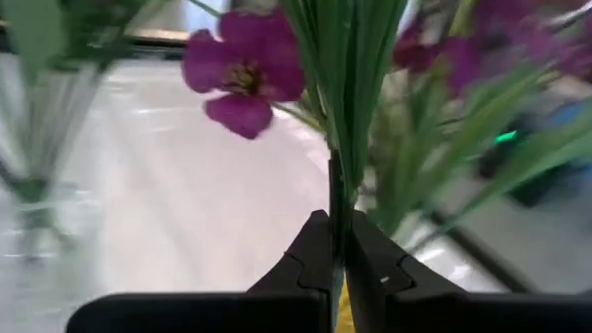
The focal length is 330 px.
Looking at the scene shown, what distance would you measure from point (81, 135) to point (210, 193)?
18.5cm

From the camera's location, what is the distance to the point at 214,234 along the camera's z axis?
0.358 metres

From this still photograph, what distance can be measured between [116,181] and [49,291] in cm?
14.5

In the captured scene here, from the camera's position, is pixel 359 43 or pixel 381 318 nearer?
pixel 381 318

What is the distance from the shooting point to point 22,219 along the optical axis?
1.000 ft

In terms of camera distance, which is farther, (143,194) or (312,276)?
(143,194)

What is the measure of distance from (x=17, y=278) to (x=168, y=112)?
1.074ft

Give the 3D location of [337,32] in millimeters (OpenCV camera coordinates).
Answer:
(11, -34, 83)

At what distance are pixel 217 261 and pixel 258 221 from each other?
3.16 inches

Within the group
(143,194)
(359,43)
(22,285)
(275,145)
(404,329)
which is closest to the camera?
(404,329)

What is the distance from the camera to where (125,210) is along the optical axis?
349 millimetres

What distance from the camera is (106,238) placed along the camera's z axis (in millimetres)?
314

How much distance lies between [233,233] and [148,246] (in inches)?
3.45

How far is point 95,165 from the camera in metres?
0.389

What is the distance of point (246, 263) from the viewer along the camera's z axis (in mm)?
339

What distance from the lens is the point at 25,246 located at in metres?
0.284

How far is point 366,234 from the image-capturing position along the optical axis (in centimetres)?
8.4

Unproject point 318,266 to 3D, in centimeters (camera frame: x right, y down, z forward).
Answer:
(0.5, 2.1, 6.7)

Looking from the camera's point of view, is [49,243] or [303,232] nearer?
[303,232]

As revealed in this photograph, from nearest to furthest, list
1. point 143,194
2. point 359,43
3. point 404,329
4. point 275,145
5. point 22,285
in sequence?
point 404,329 → point 359,43 → point 22,285 → point 143,194 → point 275,145

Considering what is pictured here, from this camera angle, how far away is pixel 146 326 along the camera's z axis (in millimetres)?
36

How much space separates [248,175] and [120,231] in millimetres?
184

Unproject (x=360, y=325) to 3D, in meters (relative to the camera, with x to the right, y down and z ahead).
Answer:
(0.015, 0.038, 0.076)
